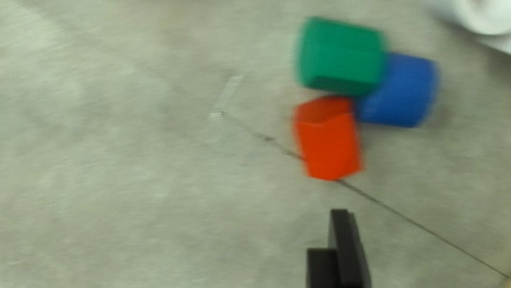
In the picture, is moving to the green block at <343, 47> from the centre a move away from or towards the right edge?
Options: away from | towards
towards
Does dragging the blue block at <398, 103> leftward take it away from the middle of the image?
Options: yes | no
no
